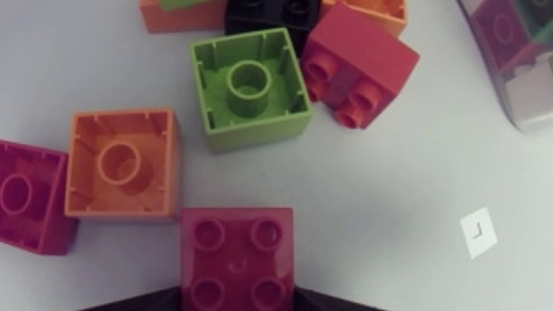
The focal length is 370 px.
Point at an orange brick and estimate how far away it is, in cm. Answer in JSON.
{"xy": [123, 166], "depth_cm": 11.1}
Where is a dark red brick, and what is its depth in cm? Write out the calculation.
Location: (238, 256)
Edge pixels: (180, 263), (293, 263)
Apparent size = 293 - 180 = 113 px
True size: about 3.0 cm
Distance from the camera = focal length * true size / apparent size = 370 * 3.0 / 113 = 9.8 cm
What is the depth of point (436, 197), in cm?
12.5
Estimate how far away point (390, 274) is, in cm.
12.1
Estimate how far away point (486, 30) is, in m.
0.127
